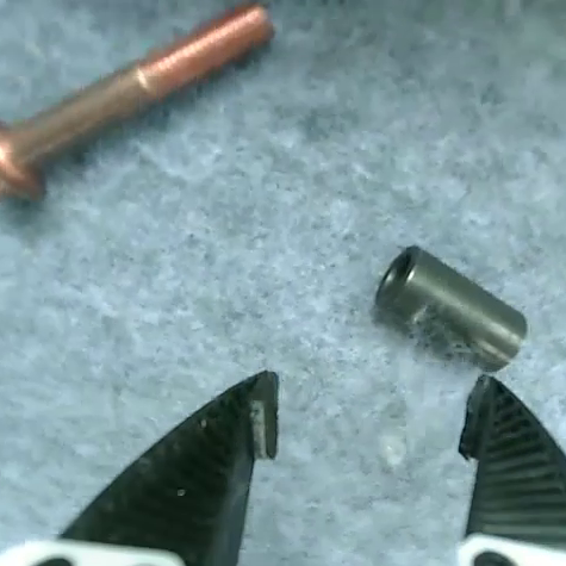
<question>How much jaw opening does the loose dark sleeve require? Give it in cm.</question>
<answer>1.8 centimetres</answer>
<question>From the image, estimate how long the loose dark sleeve really is. Give it in cm.</question>
<answer>3.8 centimetres</answer>
<question>So how far is the bolt near (110, 103) from the loose dark sleeve near (451, 311)? Give it in cm.</question>
<answer>9.0 centimetres</answer>
